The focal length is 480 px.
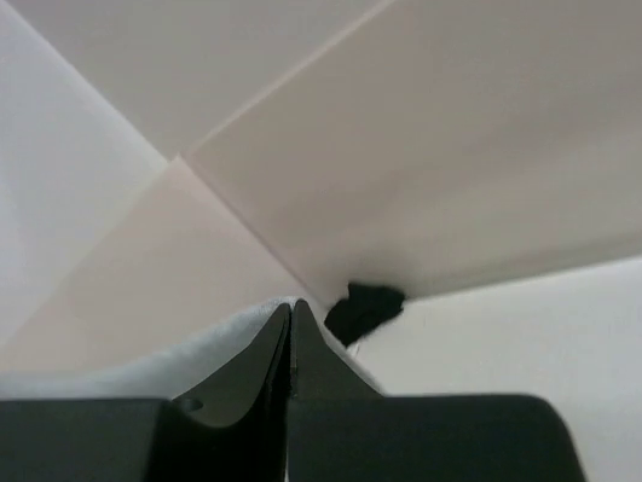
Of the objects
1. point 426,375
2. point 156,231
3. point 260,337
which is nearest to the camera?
point 260,337

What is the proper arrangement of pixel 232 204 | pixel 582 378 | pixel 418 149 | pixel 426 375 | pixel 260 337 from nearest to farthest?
1. pixel 260 337
2. pixel 582 378
3. pixel 418 149
4. pixel 426 375
5. pixel 232 204

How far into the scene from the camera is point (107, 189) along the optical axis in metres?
0.961

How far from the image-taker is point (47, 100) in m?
0.929

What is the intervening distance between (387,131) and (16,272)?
67.8 cm

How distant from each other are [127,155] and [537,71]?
805 mm

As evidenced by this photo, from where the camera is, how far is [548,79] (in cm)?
65.0

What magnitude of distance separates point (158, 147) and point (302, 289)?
50.6 cm

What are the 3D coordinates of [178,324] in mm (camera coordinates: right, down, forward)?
(-299, 175, 986)

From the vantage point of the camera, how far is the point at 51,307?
0.816 m

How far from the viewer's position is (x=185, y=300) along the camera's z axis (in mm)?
1014

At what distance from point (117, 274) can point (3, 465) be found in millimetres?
965

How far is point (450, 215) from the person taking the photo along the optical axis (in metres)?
0.892

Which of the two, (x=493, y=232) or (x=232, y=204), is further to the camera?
(x=232, y=204)

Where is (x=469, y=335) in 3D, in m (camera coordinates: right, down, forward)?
(0.273, 0.173, 0.875)

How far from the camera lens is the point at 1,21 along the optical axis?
0.918 m

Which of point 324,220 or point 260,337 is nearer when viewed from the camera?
point 260,337

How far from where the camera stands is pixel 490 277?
96.5cm

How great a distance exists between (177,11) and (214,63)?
0.332 feet

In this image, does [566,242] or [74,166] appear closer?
[566,242]

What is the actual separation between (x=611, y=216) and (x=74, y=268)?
3.050 ft

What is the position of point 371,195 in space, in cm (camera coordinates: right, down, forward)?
(9.8, -8.9, 92.9)

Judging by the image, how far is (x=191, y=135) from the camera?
39.68 inches
